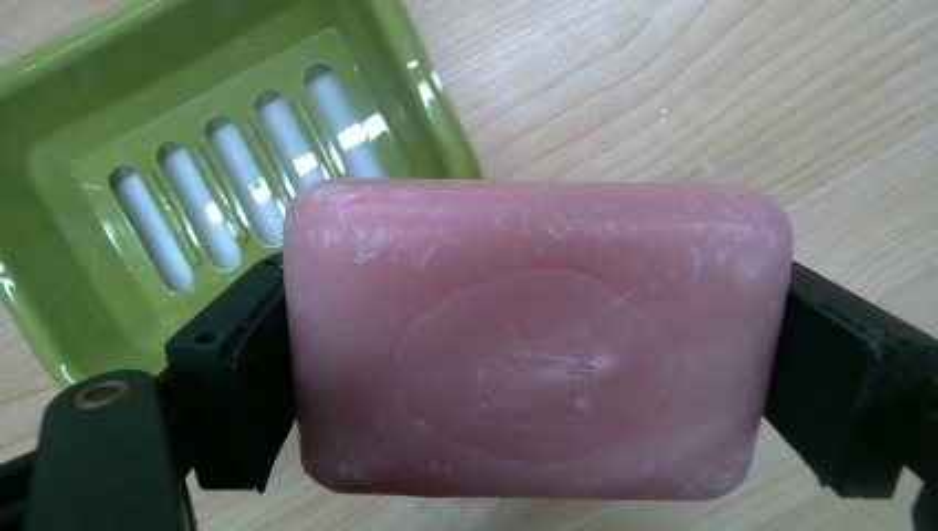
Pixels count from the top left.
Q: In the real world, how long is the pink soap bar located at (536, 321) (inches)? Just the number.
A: 3.0
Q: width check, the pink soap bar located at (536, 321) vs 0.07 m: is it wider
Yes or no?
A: No.
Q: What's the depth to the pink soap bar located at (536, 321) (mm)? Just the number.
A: 71
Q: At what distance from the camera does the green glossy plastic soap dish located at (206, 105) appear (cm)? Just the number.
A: 14.7
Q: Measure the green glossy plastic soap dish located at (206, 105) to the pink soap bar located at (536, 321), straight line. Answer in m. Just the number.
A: 0.132
